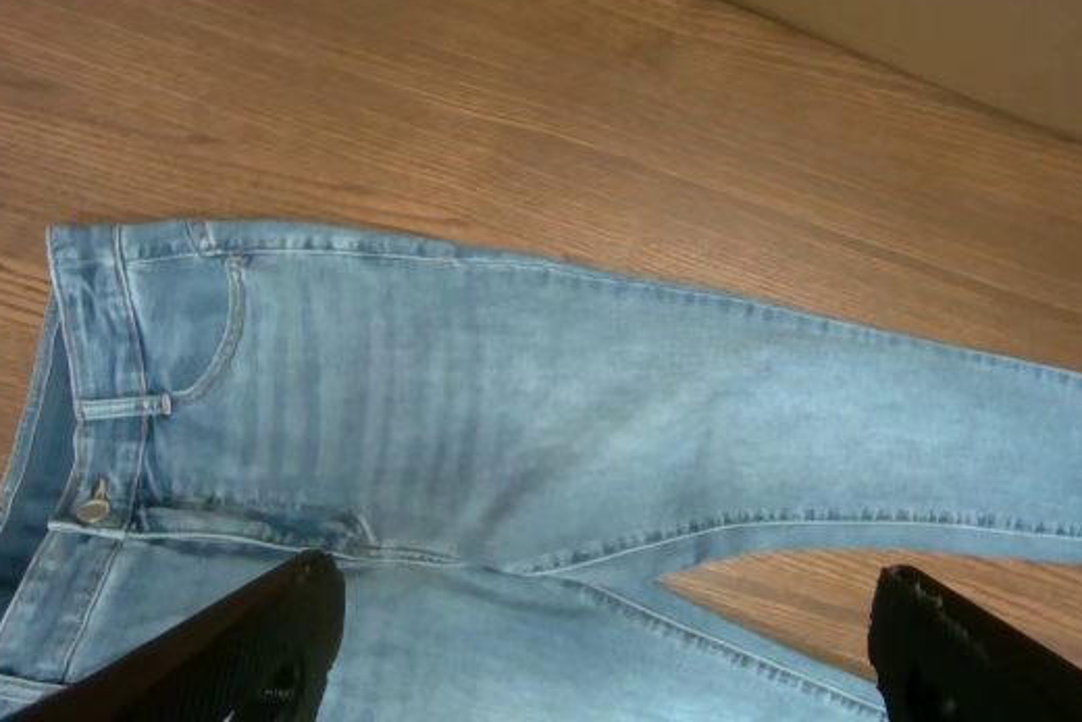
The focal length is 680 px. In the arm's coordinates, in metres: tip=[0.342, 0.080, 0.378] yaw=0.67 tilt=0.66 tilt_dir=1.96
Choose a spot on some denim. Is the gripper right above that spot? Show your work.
Denim: pixel (523, 427)
Where the gripper would land: (492, 490)
Error right in the image ≈ 0.020 m
Error up in the image ≈ 0.043 m
Image right, in the arm's axes = (cos(yaw), sin(yaw)) = (cos(0.67), sin(0.67)) = (0.784, 0.621)
Image up, in the arm's axes = (-sin(yaw), cos(yaw)) = (-0.621, 0.784)
Move = error right × image right + error up × image up = 0.020 × (0.784, 0.621) + 0.043 × (-0.621, 0.784) = (-0.011, 0.046) m
Goal = tip + move = (0.342, 0.080) + (-0.011, 0.046) = (0.331, 0.126) m
Distance to move = √((-0.011)² + 0.046²) = 0.047 m
Lined up (within 0.02 m)? 0.047 ≥ 0.02, so no
